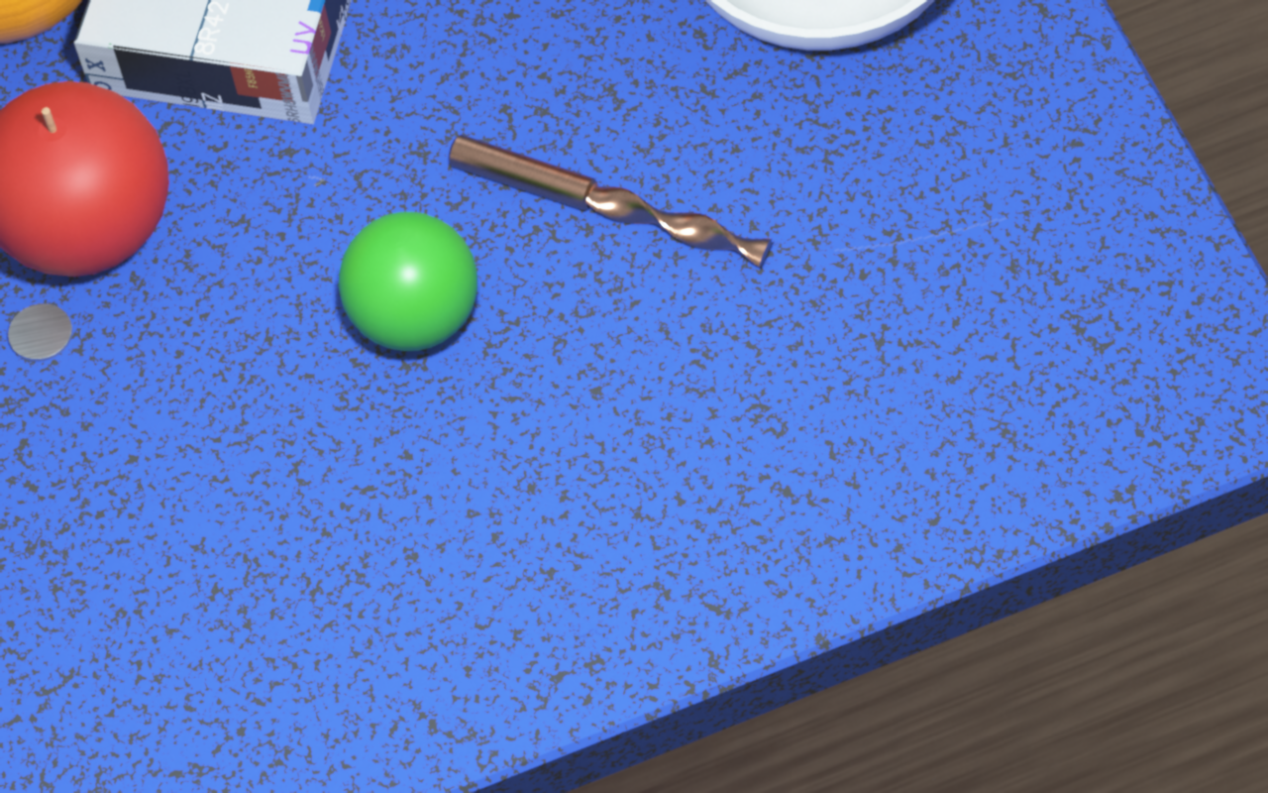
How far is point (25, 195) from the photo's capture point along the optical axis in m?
1.113

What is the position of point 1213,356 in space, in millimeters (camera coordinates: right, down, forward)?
(177, -12, 1116)

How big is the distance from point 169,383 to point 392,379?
0.070 m

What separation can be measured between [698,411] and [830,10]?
0.497ft

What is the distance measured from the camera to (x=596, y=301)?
1.139m

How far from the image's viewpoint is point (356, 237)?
1.116 metres

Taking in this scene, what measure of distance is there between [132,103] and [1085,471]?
31.6cm

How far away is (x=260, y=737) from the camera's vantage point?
1.074 meters

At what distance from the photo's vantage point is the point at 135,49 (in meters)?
1.162

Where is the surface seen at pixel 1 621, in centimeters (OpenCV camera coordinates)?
(-19.0, 6.8, 109.8)

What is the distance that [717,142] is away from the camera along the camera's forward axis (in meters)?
1.165

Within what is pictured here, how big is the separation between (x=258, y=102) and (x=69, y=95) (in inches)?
2.83

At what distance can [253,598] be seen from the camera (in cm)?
109.7

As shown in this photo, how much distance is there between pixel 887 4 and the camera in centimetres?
118.1

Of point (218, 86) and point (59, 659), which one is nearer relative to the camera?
point (59, 659)

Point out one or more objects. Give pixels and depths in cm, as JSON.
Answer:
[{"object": "coin", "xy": [40, 332], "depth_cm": 114.5}]

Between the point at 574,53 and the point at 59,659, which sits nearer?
the point at 59,659
